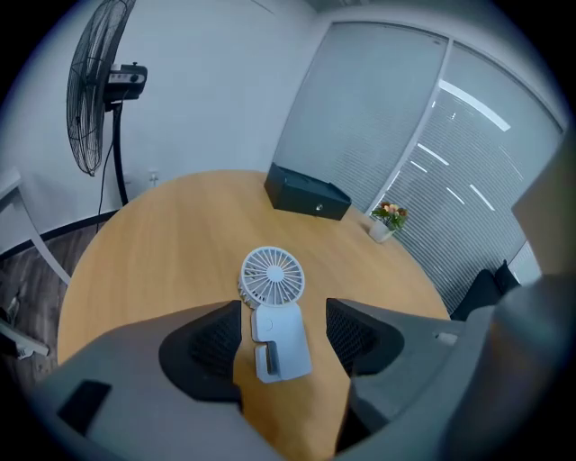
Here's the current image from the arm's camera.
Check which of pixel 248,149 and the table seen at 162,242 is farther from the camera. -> pixel 248,149
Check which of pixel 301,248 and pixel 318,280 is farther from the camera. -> pixel 301,248
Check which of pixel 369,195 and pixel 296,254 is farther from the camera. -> pixel 369,195
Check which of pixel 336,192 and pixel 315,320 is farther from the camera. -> pixel 336,192
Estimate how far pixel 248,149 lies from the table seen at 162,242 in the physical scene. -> 1430 mm
